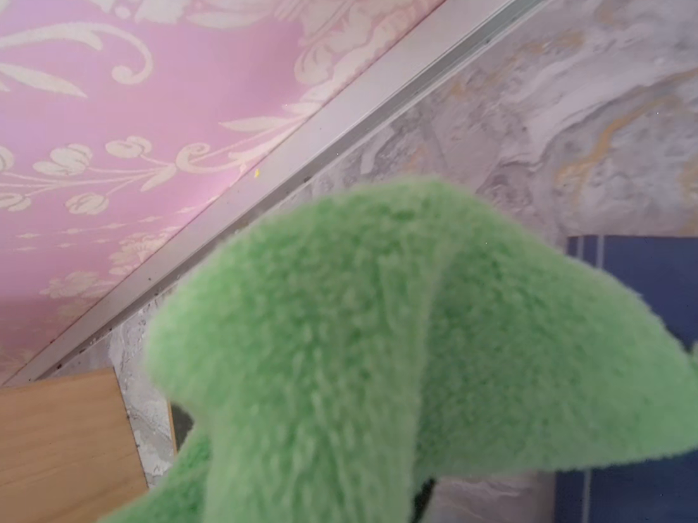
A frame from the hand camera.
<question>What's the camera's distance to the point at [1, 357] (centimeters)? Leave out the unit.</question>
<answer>39.8</answer>
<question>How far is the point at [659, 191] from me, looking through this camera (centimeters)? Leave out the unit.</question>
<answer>15.8</answer>
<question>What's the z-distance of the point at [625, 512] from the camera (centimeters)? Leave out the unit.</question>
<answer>14.7</answer>
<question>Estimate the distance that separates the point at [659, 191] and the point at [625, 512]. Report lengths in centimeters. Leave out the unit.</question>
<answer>9.6</answer>
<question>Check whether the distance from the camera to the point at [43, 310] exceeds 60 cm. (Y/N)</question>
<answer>N</answer>
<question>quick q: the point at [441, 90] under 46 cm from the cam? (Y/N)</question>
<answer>Y</answer>
